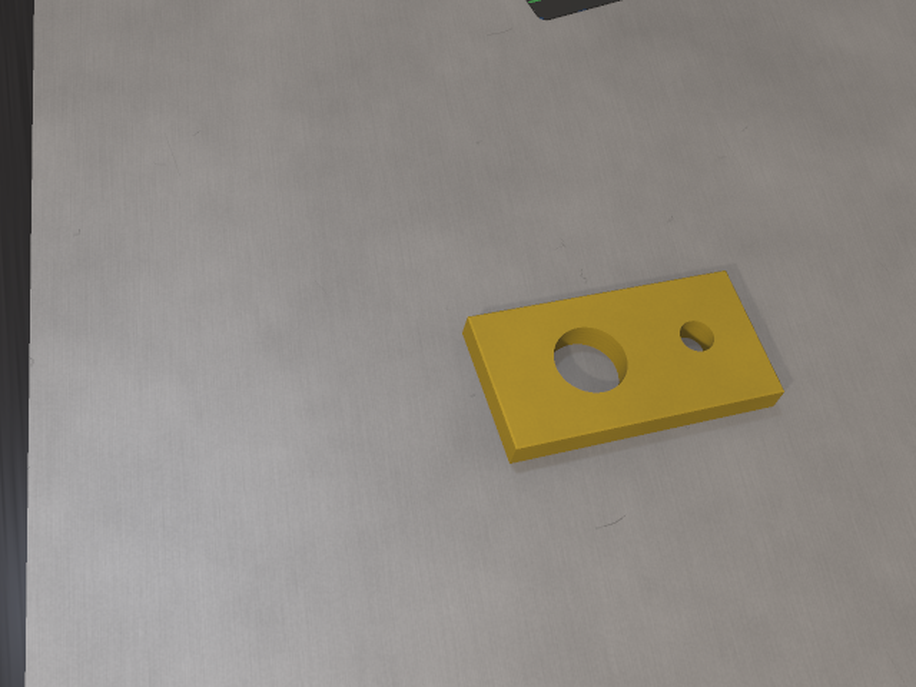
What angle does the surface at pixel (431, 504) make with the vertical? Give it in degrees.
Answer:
around 90 deg
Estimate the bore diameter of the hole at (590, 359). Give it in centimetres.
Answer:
around 2.1 centimetres
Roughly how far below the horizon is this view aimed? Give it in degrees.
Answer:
around 57 deg
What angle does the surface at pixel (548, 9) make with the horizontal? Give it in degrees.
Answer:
around 1 deg
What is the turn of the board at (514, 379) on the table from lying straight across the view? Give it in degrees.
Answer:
around 18 deg
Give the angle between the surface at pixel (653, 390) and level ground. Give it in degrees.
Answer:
around 0 deg
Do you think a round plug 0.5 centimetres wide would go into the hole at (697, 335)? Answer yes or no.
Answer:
yes
